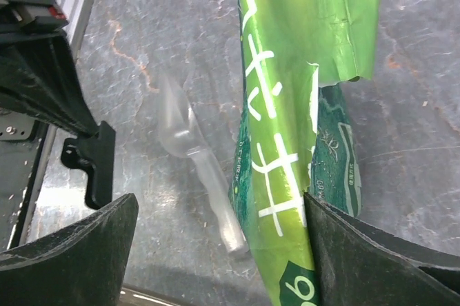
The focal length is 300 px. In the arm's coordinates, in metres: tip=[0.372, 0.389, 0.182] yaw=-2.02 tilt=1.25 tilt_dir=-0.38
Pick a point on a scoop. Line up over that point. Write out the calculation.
Scoop: pixel (181, 138)
Where the gripper would land: (253, 239)
Error right in the picture ≈ -0.082 m
Error up in the picture ≈ 0.124 m
Picture right, in the arm's axes = (cos(yaw), sin(yaw)) = (cos(-2.02), sin(-2.02)) = (-0.434, -0.901)
Picture up, in the arm's axes = (-sin(yaw), cos(yaw)) = (0.901, -0.434)
Move = error right * picture right + error up * picture up = -0.082 * (-0.434, -0.901) + 0.124 * (0.901, -0.434) = (0.147, 0.020) m
Target = tip + move = (0.372, 0.389) + (0.147, 0.020) = (0.519, 0.409) m
Distance to move = sqrt(0.147^2 + 0.020^2) = 0.148 m
Lined up before the move (within 0.02 m)? 0.148 >= 0.02, so no
